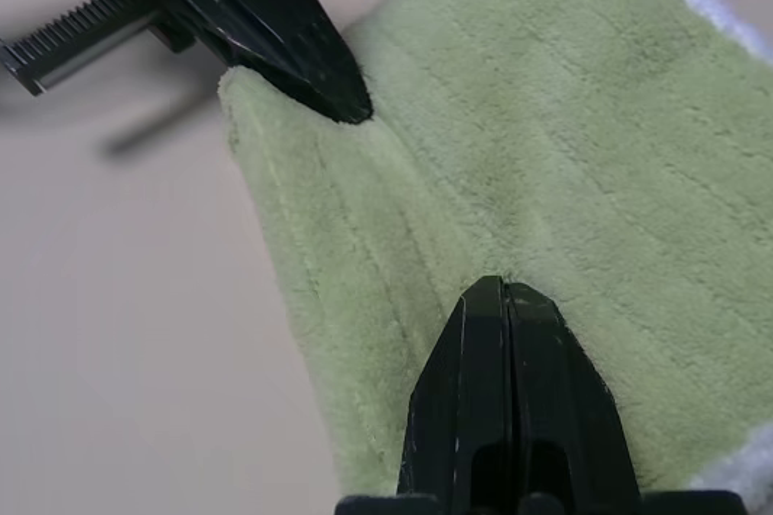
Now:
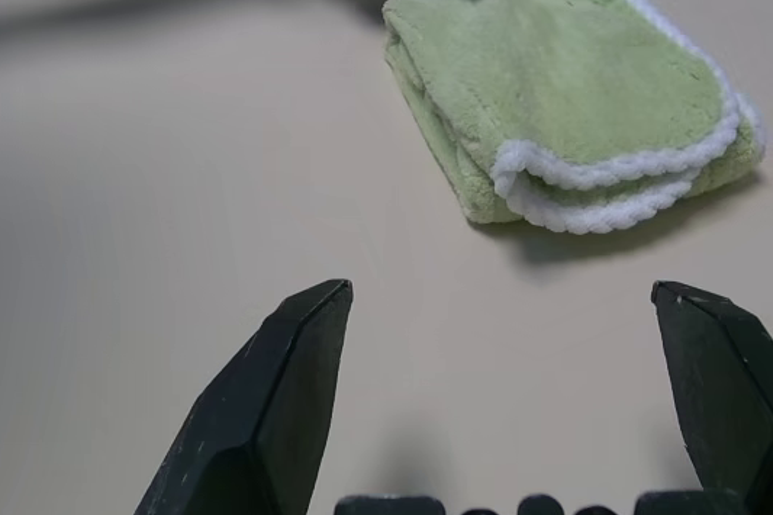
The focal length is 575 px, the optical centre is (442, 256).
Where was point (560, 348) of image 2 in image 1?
out of view
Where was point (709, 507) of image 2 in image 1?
on the gripper
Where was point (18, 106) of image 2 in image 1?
out of view
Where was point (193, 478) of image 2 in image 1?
on the gripper
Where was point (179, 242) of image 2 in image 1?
out of view
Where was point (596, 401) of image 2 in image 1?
out of view
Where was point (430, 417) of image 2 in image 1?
out of view
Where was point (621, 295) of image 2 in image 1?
out of view
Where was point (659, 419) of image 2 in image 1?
out of view
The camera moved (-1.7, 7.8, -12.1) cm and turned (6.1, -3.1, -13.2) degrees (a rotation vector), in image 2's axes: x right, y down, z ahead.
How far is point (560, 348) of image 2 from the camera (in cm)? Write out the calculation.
Same point in image 1: out of view, so can't triangulate
Estimated depth ~ 22.7 cm
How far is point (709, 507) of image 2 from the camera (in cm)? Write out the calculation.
Same point in image 1: it moves with the camera, so can't triangulate
Estimated depth ~ 6.4 cm
